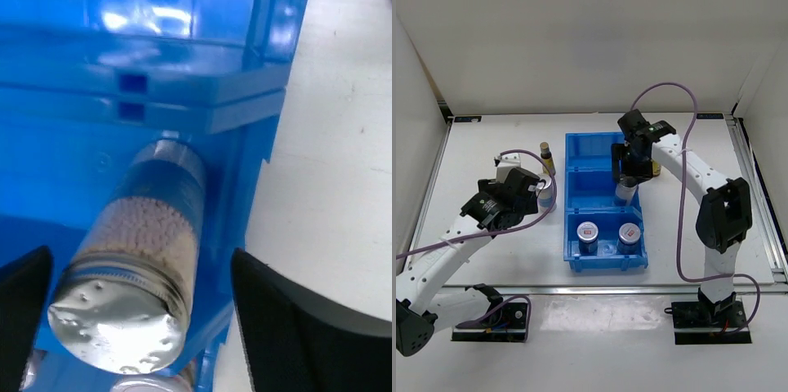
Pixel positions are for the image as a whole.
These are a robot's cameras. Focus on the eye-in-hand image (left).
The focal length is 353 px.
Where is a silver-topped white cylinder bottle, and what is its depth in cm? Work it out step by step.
Pixel: (138, 238)
Edge pixels: (86, 235), (194, 276)
Size in pixels = sqrt((194 - 86)^2 + (276 - 235)^2) = 116 px
True size: about 5.1 cm
Depth = focal length * true size / size in pixels = 353 * 5.1 / 116 = 15.5 cm
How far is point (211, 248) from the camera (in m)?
0.27
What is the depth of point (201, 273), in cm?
26.8
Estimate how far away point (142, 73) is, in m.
0.13
